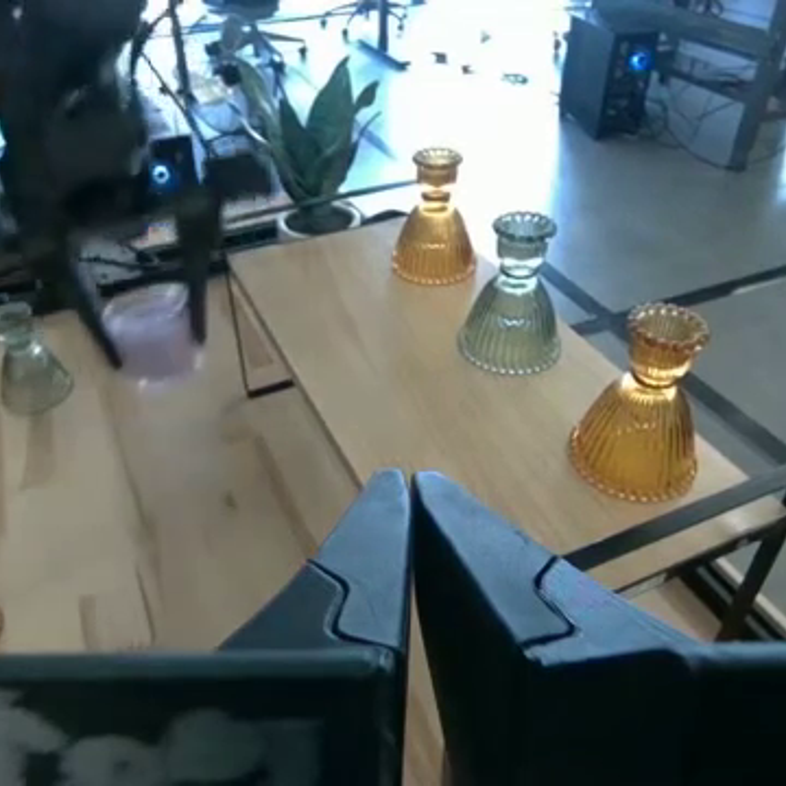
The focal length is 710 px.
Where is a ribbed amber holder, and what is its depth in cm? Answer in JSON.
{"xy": [632, 435], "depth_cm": 36.5}
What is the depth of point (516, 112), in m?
3.713
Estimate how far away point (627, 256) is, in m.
2.563
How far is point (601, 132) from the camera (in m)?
3.420
